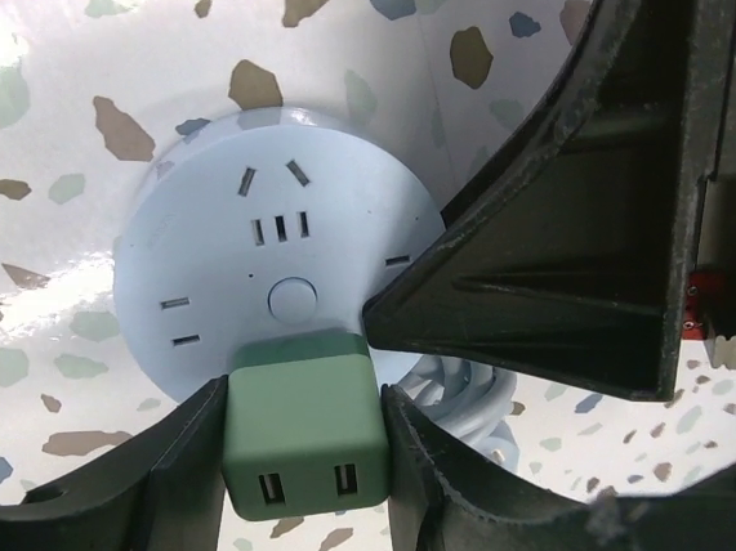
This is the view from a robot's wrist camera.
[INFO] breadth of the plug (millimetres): 38
